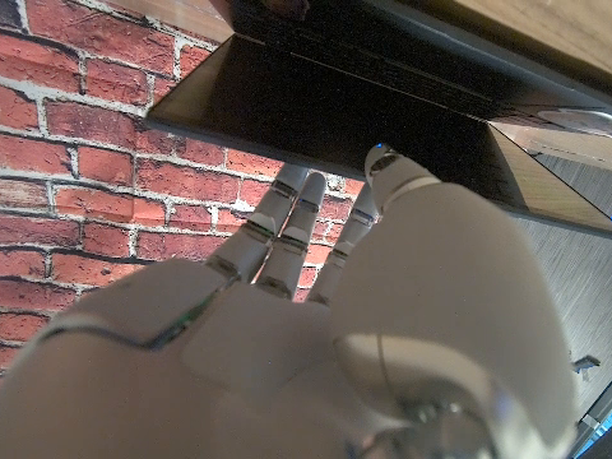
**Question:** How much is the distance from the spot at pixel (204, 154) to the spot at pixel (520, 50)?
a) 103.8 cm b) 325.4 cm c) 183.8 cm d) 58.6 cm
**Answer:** d

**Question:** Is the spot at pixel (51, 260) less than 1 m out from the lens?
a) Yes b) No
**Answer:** a

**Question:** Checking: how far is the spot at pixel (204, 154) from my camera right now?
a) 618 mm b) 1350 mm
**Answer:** a

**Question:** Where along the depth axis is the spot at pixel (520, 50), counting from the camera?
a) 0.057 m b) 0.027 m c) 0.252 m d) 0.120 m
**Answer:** d

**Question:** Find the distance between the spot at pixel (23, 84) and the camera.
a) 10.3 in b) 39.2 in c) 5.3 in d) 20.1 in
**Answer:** d

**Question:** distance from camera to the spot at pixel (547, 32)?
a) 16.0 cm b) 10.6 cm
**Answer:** b

